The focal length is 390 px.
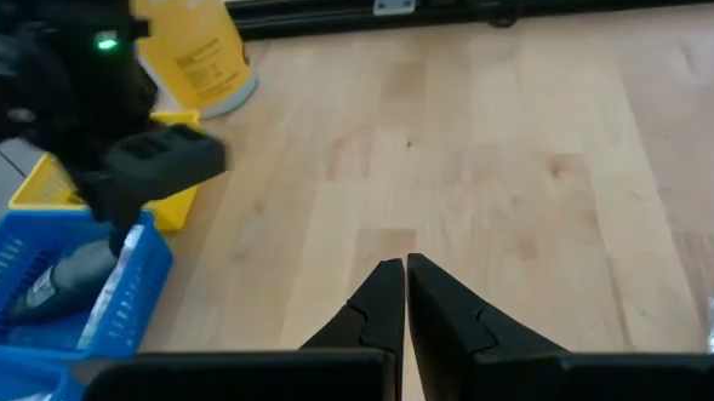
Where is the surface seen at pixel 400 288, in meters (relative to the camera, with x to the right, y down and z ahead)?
(0.009, 0.019, 0.083)

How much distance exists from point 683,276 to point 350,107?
314mm

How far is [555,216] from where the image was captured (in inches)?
11.82

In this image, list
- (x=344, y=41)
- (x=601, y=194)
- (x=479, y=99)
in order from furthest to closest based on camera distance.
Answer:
(x=344, y=41)
(x=479, y=99)
(x=601, y=194)

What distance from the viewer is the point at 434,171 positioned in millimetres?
348

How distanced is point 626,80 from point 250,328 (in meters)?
0.400

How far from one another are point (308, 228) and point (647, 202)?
10.57 inches

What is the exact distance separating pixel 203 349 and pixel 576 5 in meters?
0.500

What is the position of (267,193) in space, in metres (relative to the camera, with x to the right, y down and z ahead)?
(-0.085, -0.007, 0.374)

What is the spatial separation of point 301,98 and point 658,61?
359 mm

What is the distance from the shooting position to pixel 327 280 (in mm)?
311

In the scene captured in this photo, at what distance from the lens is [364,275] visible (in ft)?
1.007

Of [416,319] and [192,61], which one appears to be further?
[192,61]

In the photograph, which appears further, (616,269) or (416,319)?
(616,269)

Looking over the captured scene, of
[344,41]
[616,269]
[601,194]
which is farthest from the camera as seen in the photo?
[344,41]

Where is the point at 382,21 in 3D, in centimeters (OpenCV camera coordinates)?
(3.1, -21.8, 47.4)

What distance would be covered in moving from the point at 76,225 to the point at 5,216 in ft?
0.198

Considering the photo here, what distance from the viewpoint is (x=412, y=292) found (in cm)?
9.1

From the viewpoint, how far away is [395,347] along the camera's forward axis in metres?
0.062

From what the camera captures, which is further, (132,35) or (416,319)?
(132,35)

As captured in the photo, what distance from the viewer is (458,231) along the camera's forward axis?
31.0 cm

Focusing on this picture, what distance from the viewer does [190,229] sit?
369 millimetres

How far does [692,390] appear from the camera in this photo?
0.116 feet
